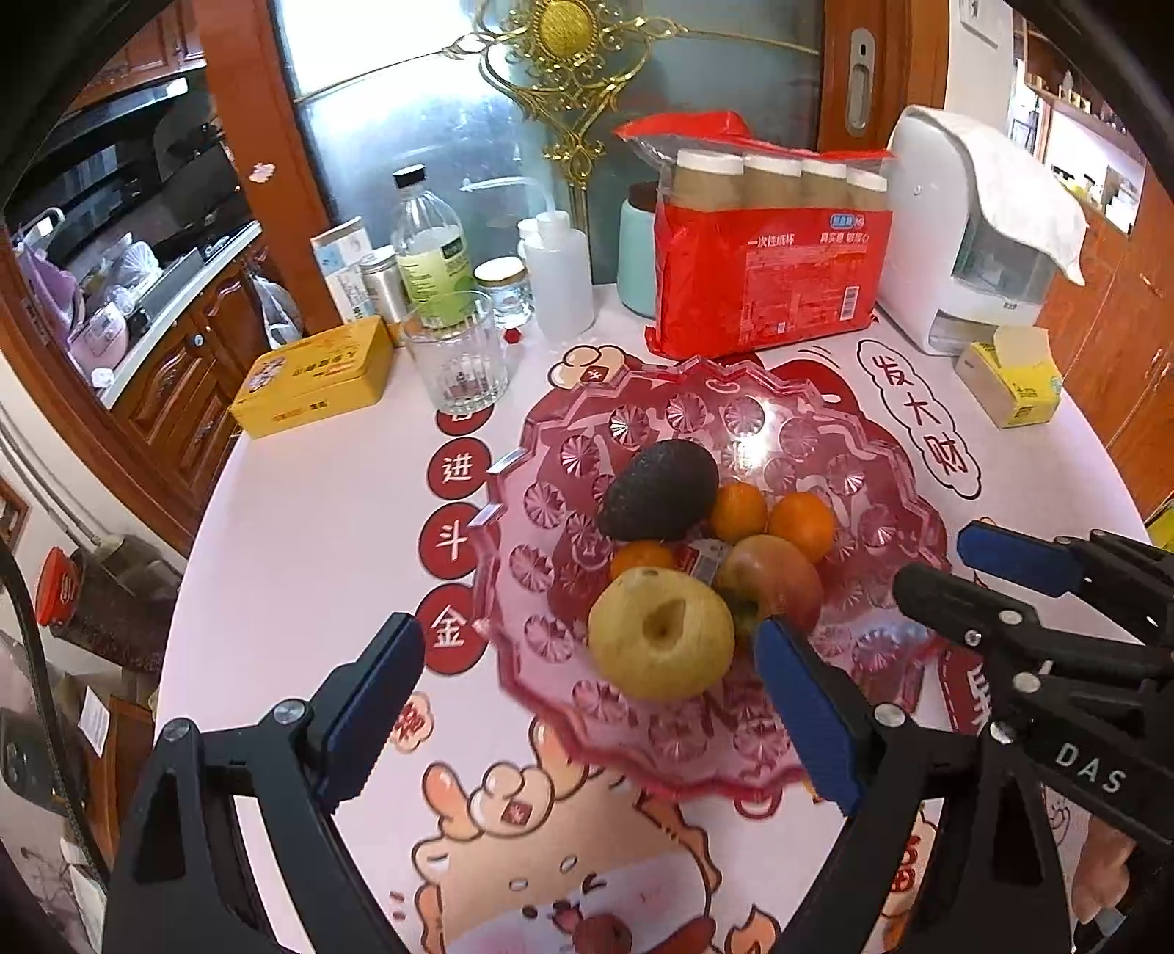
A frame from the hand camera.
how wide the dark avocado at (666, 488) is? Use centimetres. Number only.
7
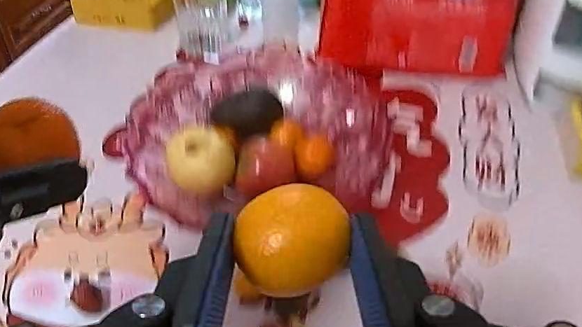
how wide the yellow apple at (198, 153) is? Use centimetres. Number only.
7
